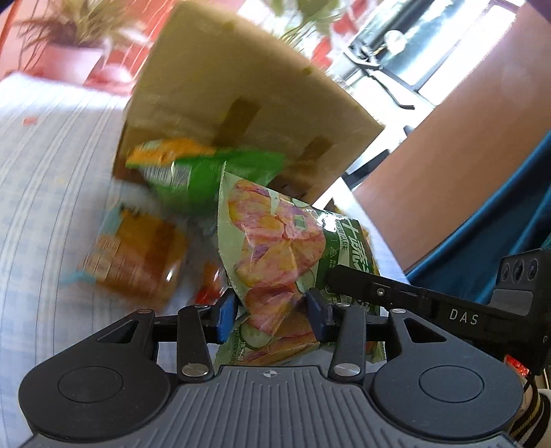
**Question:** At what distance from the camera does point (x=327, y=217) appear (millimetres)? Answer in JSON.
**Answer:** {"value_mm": 177}

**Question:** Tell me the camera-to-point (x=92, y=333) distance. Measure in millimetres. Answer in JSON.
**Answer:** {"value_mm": 155}

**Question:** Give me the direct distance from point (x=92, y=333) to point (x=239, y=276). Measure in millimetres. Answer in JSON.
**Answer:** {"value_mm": 139}

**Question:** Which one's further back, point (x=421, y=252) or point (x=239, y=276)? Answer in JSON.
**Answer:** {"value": "point (x=421, y=252)"}

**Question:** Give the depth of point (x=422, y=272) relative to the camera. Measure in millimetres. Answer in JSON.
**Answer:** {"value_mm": 552}

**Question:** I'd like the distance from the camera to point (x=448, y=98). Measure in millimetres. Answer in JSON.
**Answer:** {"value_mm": 520}

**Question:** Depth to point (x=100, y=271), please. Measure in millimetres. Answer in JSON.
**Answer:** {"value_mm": 156}

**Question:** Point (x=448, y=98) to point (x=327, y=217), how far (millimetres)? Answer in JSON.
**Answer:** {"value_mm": 685}

